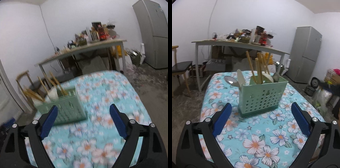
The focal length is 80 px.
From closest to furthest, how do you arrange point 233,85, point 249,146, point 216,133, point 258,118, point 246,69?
point 216,133
point 249,146
point 233,85
point 258,118
point 246,69

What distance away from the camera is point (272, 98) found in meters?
0.304

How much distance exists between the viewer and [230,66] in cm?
122.8

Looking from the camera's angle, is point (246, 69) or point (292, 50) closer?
point (246, 69)

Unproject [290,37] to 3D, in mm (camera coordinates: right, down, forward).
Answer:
(1037, -1418, 1965)

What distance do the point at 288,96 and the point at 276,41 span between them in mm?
2053

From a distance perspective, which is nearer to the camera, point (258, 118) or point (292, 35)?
point (258, 118)

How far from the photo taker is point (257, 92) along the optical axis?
25.1cm

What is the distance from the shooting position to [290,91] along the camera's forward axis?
49.1 centimetres

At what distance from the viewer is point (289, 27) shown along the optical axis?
5.837 ft

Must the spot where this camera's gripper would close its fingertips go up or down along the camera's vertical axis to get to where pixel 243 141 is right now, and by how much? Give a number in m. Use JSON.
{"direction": "down", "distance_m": 0.142}

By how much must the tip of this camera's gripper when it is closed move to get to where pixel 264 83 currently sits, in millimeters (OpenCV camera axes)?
(19, -33, 116)

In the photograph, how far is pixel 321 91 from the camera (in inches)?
39.98

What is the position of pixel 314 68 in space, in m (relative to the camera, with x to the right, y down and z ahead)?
(1.793, -0.489, 1.908)

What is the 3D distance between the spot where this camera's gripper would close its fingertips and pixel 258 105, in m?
0.163

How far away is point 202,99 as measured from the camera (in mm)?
882

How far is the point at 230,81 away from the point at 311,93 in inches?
71.09

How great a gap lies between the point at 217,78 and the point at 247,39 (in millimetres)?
837

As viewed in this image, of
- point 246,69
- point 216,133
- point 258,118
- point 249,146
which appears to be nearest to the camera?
point 216,133

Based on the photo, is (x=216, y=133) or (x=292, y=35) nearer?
(x=216, y=133)

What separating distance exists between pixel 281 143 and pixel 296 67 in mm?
2106

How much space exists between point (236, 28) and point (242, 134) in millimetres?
2223

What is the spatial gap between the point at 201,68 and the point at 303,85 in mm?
2496

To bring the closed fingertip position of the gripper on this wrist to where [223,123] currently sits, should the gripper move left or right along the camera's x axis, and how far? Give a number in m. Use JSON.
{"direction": "left", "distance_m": 0.049}

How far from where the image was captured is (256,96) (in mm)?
258

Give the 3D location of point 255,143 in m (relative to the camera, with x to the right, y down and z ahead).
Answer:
(-0.005, 0.181, 0.194)

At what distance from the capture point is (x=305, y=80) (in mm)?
2055
